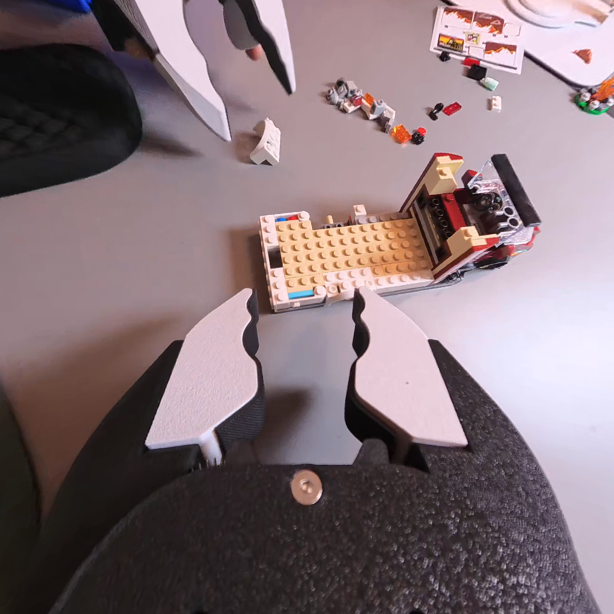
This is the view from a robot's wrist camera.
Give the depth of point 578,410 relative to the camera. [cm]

16.9

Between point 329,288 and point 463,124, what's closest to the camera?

point 329,288

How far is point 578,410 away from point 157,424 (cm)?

24.3

